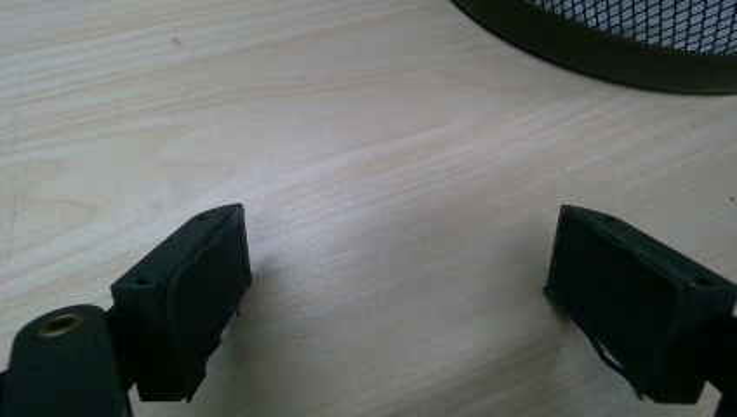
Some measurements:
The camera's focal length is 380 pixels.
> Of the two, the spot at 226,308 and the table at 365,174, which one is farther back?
table at 365,174
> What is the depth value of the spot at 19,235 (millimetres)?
107
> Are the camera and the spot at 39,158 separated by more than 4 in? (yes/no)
Yes.
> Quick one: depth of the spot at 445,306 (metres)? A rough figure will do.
0.10
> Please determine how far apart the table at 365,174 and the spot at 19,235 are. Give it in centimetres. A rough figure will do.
10
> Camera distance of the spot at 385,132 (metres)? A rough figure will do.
0.12
